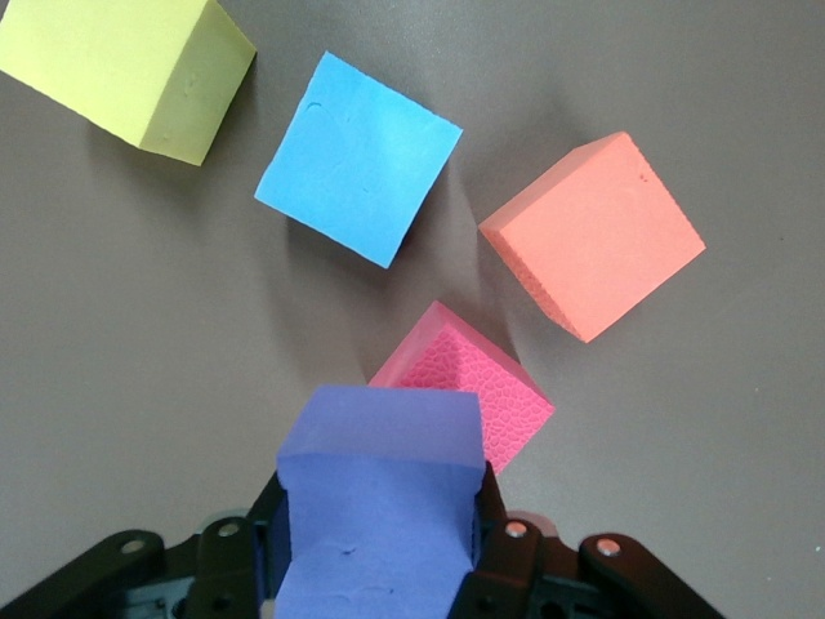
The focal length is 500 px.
To fit around the light blue block at pixel (359, 160), the fingers should spread 2 in.
The light blue block at pixel (359, 160) appears at a camera distance of 8 in.
The red block at pixel (597, 232) and the light blue block at pixel (359, 160) are 4 in apart.
In this image, the depth of the red block at pixel (597, 232) is roughly 8 in.
